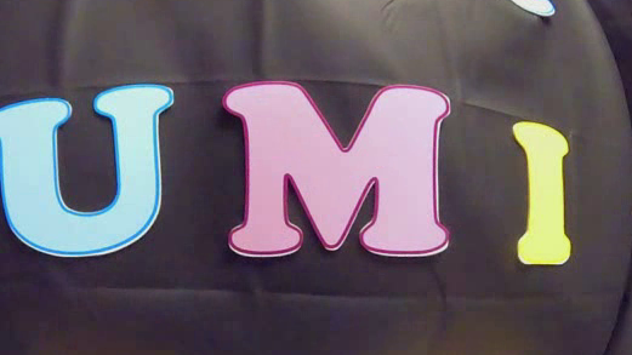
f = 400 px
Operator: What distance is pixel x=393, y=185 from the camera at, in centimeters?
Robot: 61.4cm
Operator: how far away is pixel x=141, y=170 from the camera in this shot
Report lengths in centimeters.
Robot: 55.3cm
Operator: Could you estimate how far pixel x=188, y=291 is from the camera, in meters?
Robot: 0.569m
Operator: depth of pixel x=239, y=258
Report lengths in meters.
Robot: 0.582m
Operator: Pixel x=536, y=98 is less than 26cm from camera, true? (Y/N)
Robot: N
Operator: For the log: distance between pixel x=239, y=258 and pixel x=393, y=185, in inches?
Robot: 10.9in
